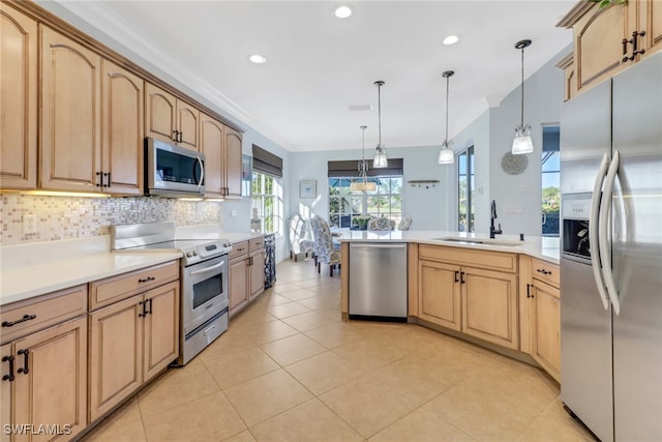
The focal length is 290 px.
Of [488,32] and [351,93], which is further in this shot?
[351,93]

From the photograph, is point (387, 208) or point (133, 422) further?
point (387, 208)

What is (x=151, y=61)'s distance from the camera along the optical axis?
276cm

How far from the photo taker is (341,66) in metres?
3.14

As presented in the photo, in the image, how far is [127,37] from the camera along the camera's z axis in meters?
2.45

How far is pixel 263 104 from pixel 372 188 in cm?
269

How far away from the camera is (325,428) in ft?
5.26

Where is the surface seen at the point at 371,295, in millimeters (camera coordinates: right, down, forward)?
(433, 789, 3109)

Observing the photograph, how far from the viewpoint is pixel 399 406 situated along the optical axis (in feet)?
5.84

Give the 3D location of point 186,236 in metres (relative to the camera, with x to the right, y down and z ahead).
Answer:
(-1.60, 0.17, 3.26)

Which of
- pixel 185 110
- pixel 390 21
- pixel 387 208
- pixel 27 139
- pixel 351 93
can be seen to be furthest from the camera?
pixel 387 208

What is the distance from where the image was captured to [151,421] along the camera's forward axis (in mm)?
1652

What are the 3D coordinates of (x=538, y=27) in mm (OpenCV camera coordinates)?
(1807, -1685, 2557)

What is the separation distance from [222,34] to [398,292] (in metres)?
2.89

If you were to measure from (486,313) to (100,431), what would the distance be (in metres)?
2.70

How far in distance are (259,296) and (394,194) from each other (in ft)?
14.0

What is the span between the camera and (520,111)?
4.06 m

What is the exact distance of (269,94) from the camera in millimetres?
3898

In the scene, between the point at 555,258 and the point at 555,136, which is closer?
the point at 555,258

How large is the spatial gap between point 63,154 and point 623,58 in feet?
9.71

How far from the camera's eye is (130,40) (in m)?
2.49

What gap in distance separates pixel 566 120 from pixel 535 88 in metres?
2.88

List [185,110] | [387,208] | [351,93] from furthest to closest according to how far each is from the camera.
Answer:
[387,208] → [351,93] → [185,110]
